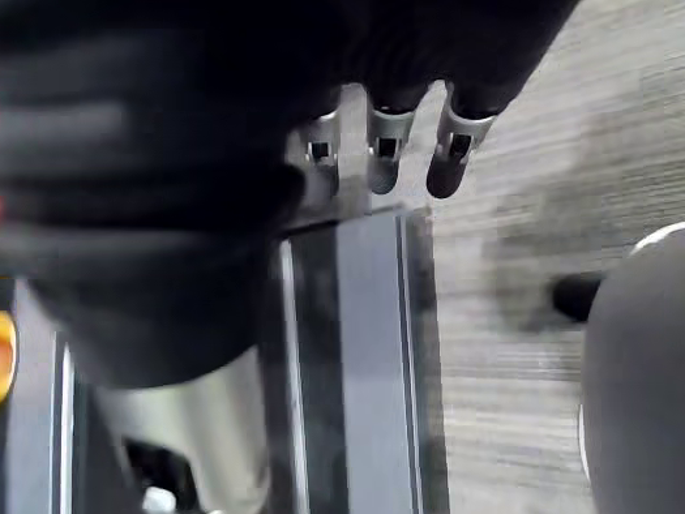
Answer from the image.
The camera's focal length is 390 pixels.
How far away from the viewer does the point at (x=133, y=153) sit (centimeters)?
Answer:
5.9
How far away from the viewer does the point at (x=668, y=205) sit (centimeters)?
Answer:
52.7
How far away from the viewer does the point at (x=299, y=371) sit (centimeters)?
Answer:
61.1
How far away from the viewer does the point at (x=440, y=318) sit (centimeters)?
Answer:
65.5
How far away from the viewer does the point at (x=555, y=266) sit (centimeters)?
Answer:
58.1
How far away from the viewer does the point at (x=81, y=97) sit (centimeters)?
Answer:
4.9
